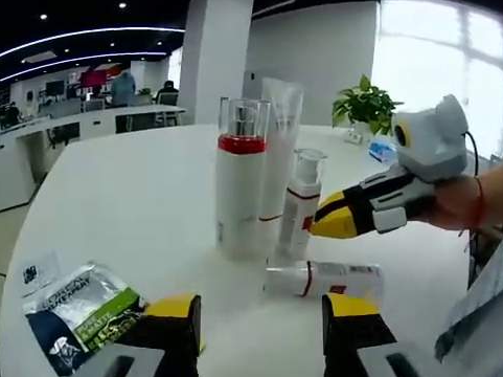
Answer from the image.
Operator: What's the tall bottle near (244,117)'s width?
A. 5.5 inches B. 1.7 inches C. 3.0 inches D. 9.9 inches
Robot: B
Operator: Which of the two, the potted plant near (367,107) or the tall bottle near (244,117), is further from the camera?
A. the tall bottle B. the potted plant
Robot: B
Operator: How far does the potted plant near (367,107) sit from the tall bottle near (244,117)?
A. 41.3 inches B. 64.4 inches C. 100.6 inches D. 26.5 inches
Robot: A
